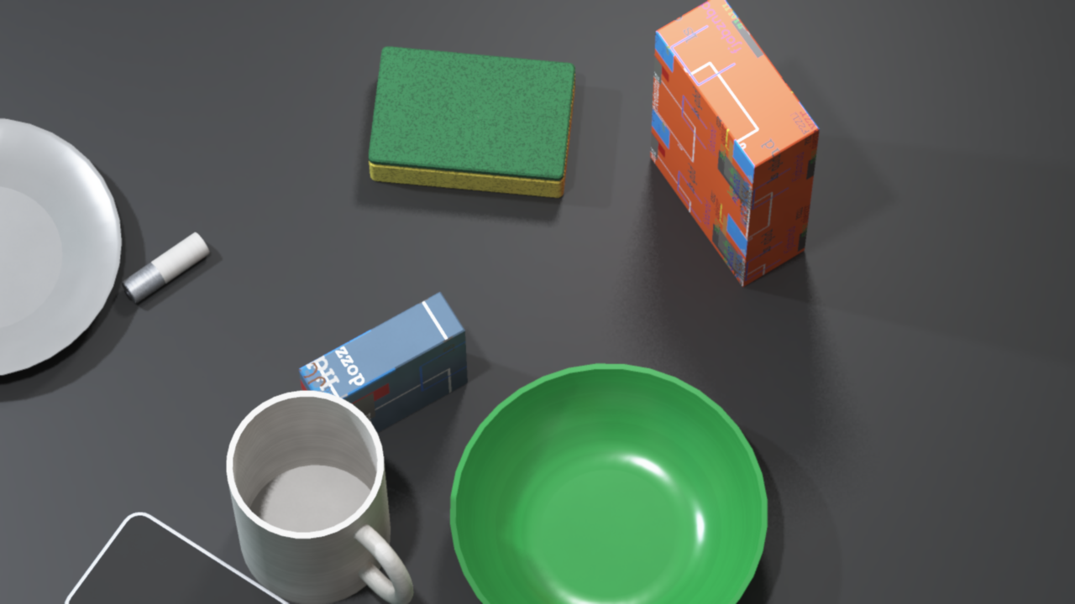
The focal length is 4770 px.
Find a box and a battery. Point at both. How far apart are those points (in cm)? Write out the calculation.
Box: pixel (395, 364), depth ≈ 252.9 cm
Battery: pixel (165, 268), depth ≈ 262.1 cm
Difference across the image ≈ 13.9 cm
Depth difference = 262.1 - 252.9 = 9.2 cm
Total distance = √(difference across the image² + depth difference²) = √(13.9² + 9.2²) = 16.7 cm
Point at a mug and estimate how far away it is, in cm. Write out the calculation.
Pixel: (313, 501)
Edges: (236, 523), (386, 489)
Size in pixels = √((386 - 236)² + (523 - 489)²) = 154 px
Actual size ≈ 8.2 cm
Distance = focal length · actual size / size in pixels = 4770 · 8.2 / 154 = 254.0 cm
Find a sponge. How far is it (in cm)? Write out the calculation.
Pixel: (472, 122)
Edges: (374, 112), (569, 130)
Size in pixels = √((569 - 374)² + (130 - 112)²) = 196 px
Actual size ≈ 10.9 cm
Distance = focal length · actual size / size in pixels = 4770 · 10.9 / 196 = 265.3 cm
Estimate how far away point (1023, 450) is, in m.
2.593
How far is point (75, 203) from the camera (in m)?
2.638
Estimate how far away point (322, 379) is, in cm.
252.6
